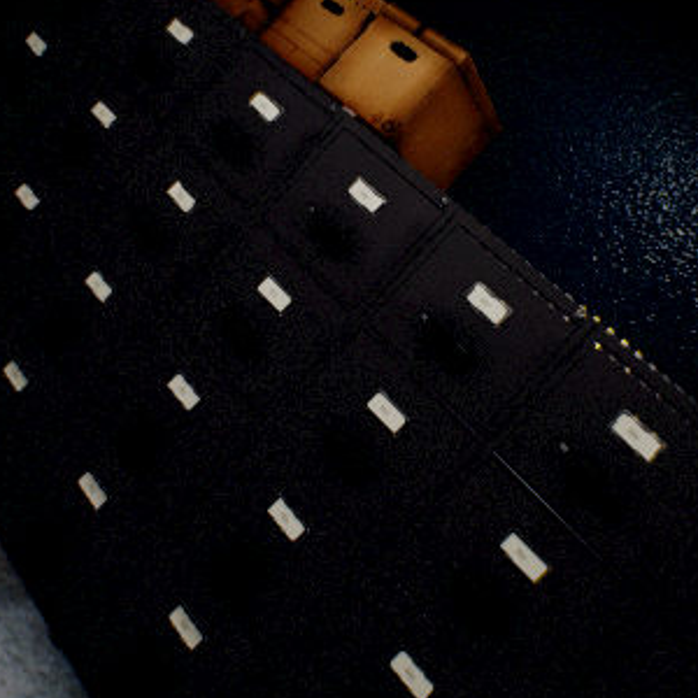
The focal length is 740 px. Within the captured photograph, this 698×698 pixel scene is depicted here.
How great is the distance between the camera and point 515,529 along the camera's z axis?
1491 millimetres

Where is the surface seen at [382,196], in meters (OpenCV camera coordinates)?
(0.08, -0.37, 1.71)

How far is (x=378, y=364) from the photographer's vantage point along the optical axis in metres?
1.65

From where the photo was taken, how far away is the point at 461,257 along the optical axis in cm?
162

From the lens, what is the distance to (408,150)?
186 centimetres

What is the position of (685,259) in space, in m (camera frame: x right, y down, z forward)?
(0.98, -0.27, 2.10)

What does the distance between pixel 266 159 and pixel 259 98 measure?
177mm

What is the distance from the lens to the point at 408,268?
65.3 inches

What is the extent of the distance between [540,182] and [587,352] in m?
0.96

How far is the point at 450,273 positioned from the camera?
1622mm

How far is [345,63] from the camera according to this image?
1.88 m

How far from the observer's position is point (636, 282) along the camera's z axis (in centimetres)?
214

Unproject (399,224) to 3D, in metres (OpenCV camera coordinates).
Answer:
(0.12, -0.30, 1.69)

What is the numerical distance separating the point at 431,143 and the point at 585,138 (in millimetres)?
646

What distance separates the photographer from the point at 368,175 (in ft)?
5.68
